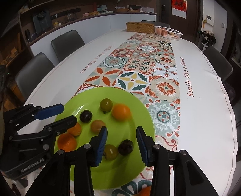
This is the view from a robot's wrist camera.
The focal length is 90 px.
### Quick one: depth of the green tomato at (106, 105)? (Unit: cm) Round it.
19cm.

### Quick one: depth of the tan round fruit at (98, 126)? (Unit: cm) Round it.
16cm.

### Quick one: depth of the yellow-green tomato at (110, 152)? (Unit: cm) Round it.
13cm.

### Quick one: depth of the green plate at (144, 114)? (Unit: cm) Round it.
17cm.

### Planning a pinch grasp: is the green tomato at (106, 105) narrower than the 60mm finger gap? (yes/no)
yes

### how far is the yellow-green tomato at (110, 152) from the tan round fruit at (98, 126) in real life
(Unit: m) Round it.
It comes to 0.05m.

